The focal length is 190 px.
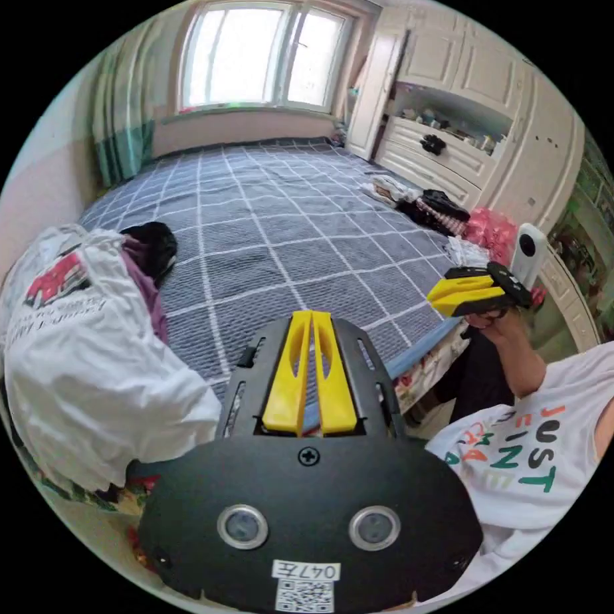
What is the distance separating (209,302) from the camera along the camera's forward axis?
1.336 ft

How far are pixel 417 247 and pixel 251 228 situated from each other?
2.380 ft

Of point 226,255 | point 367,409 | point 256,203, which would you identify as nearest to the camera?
point 367,409

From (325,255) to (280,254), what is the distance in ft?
0.466

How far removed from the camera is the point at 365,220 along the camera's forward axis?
2.622 ft

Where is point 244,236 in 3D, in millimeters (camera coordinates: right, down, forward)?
(-202, -227, 567)

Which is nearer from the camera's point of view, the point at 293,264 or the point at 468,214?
the point at 293,264

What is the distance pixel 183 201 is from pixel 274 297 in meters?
0.709

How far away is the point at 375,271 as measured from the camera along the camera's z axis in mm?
585

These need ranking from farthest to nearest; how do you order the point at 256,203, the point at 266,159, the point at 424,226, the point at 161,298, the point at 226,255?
1. the point at 266,159
2. the point at 424,226
3. the point at 256,203
4. the point at 226,255
5. the point at 161,298

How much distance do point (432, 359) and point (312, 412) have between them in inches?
13.64

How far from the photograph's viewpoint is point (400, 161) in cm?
127.4

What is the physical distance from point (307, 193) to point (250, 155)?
918 millimetres

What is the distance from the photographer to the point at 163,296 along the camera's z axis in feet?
1.294

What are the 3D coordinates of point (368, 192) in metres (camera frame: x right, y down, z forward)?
(0.375, -0.715, 1.003)

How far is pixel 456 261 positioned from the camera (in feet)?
2.451

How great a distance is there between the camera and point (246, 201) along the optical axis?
0.713 m

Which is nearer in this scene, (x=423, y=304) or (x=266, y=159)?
(x=423, y=304)

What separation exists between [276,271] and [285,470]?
19.19 inches

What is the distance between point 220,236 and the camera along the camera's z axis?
1.808 feet

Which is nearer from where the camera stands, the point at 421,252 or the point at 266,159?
the point at 421,252

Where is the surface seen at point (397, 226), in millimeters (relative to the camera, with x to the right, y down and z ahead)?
(450, -407, 831)

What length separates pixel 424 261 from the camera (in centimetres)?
70.5
